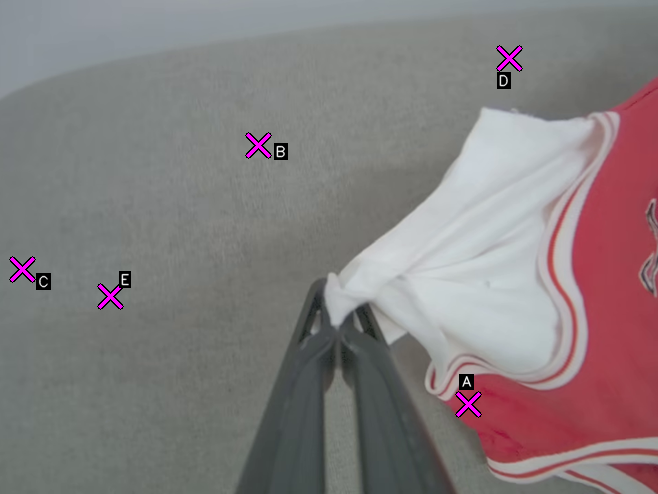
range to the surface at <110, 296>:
227 mm
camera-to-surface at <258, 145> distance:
258 mm
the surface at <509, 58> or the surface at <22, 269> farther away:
the surface at <509, 58>
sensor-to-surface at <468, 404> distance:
189 mm
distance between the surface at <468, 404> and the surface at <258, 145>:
223 mm
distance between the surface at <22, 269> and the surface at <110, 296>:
77 mm
